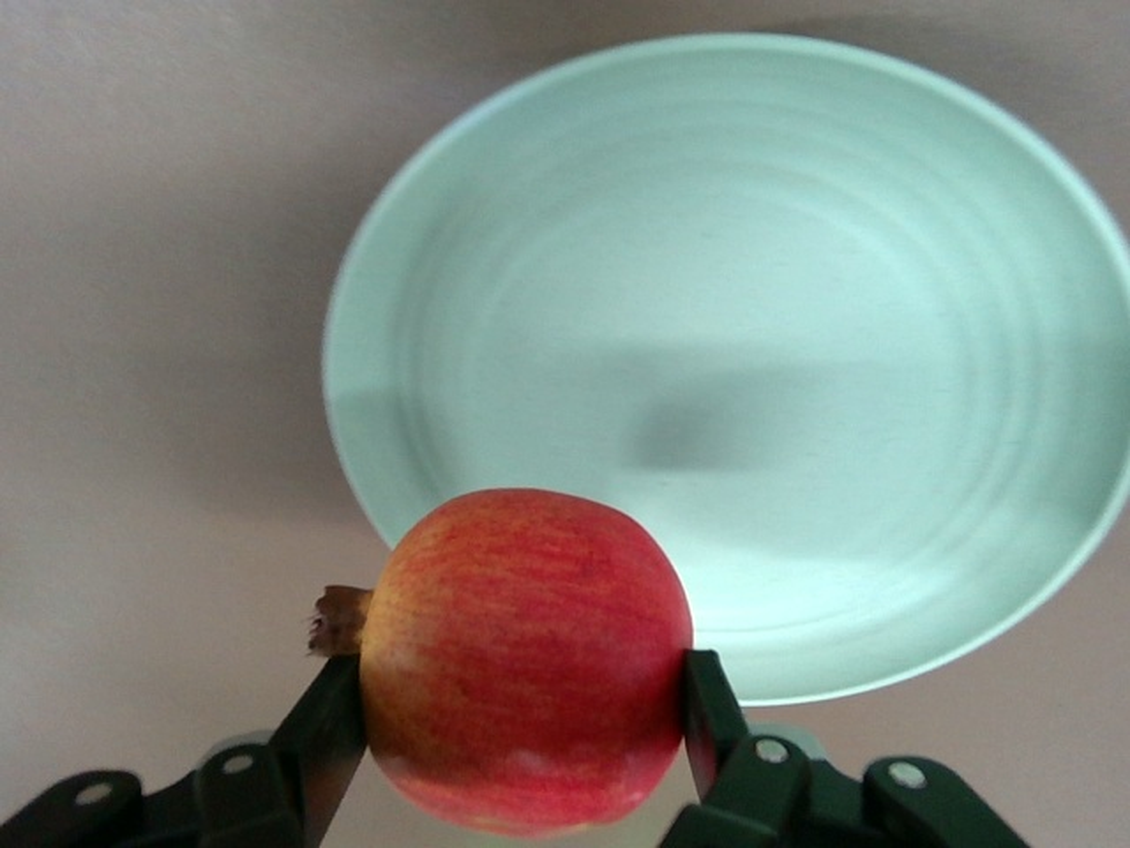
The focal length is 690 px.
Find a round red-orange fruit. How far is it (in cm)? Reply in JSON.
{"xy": [525, 654], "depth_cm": 12.5}
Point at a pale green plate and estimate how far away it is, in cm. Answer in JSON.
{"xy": [742, 355], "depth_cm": 19.5}
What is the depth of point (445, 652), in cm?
12.7
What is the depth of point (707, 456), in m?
0.22
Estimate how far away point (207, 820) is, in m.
0.10
